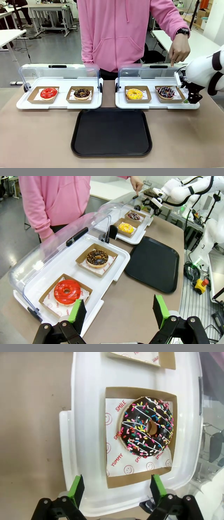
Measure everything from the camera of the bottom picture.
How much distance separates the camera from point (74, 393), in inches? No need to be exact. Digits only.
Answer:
6
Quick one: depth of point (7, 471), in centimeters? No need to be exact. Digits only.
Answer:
15
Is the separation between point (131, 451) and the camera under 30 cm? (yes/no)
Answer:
yes
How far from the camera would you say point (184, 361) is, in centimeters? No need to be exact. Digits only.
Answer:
22
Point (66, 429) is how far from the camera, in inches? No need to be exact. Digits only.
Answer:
6
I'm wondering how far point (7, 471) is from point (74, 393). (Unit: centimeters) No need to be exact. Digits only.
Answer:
17
